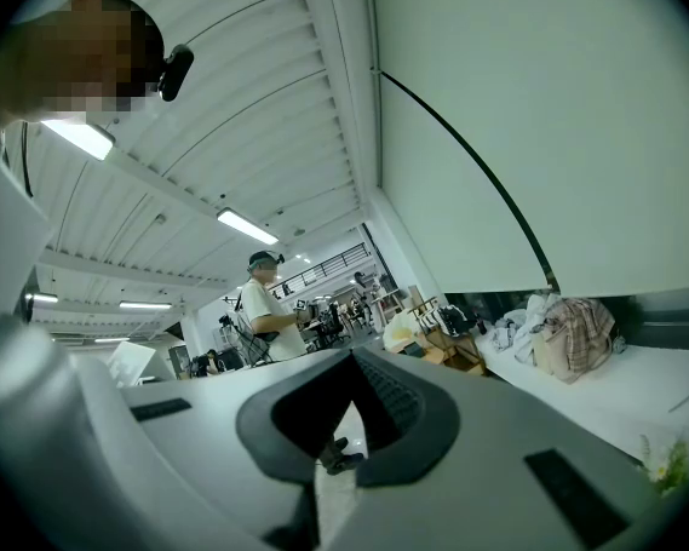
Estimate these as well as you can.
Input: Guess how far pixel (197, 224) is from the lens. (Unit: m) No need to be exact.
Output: about 2.1 metres
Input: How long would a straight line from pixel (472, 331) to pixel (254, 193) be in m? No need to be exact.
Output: about 3.0 metres
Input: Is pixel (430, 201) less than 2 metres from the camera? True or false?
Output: true
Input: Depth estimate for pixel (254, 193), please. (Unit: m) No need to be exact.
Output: about 2.1 metres
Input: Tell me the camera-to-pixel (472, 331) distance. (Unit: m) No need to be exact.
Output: about 1.5 metres
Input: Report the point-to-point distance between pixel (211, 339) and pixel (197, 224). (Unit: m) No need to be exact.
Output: about 3.8 metres
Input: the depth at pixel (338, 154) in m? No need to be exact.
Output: about 2.1 metres
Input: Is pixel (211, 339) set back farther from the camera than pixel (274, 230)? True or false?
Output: true
